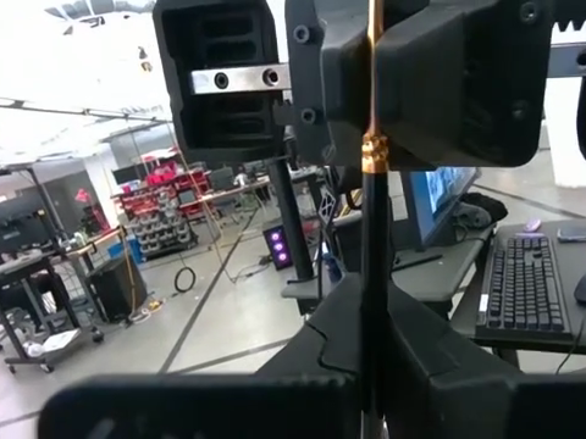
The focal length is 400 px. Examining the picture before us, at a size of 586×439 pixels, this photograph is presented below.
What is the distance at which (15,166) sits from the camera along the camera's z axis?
469.9 cm

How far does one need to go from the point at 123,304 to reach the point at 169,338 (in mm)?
1027

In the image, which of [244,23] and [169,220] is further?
[169,220]

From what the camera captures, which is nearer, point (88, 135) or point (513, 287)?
point (513, 287)

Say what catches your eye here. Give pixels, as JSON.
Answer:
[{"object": "gold band", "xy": [371, 154]}]

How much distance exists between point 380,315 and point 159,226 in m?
5.74

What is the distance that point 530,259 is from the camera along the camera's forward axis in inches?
34.66

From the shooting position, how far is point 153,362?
10.249 ft

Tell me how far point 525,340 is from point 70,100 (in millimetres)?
5237

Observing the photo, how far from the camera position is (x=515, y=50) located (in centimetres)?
10.1

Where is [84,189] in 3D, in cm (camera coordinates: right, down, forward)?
(-252.5, -36.4, 505.3)

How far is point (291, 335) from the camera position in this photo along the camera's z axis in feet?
9.41

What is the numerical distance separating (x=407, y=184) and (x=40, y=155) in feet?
17.24

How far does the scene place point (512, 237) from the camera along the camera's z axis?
3.376 feet

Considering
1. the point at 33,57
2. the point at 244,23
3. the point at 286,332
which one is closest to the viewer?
the point at 244,23

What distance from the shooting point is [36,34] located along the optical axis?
352.8cm

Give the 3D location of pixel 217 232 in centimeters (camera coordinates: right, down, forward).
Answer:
(-106.8, 18.6, 583.5)

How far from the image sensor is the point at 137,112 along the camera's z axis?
5315 mm
